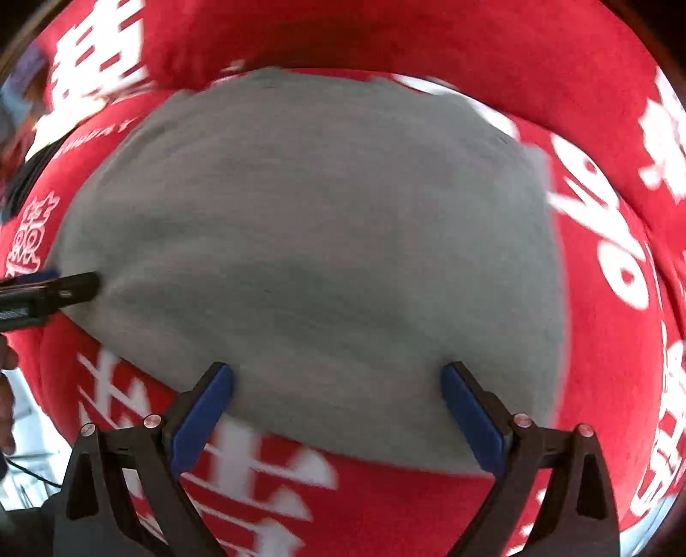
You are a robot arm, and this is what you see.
What's the range from the camera to the point at (416,401)? Answer: Around 4.2 inches
How far do you reckon the point at (416,401) is from the point at (374,300)? Answer: Around 1.9 inches
Which is further into the scene, the point at (172,116) or the point at (302,330)? Answer: The point at (172,116)
Check whether the distance from the camera to the point at (234,134) exceeds 3 inches. Answer: Yes
Find the distance between the point at (374,300) and the camera. Answer: Around 4.6 inches
the depth at the point at (478,248)? Answer: Around 4.8 inches
